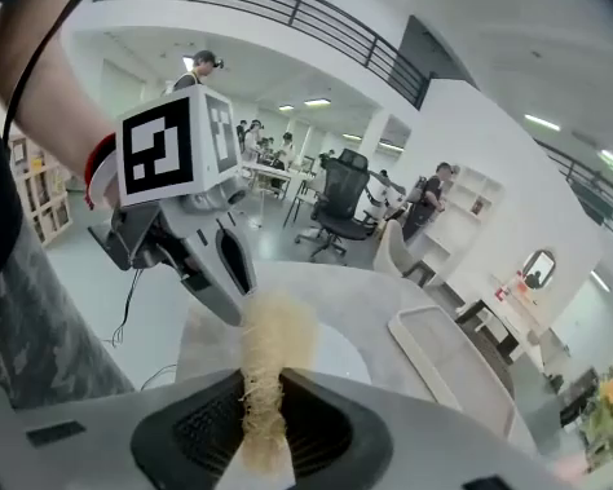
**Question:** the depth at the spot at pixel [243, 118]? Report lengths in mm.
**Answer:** Somewhere near 3700 mm.

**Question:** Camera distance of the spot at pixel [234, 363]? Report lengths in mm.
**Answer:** Its depth is about 167 mm.

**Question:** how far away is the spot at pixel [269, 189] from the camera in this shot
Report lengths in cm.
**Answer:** Estimated at 328.1 cm.

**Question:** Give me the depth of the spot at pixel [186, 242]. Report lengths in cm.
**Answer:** That's 11.8 cm.

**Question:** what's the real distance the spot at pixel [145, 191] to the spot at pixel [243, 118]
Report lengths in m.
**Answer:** It's about 4.639 m.

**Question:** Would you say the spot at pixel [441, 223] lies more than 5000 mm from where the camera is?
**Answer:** no

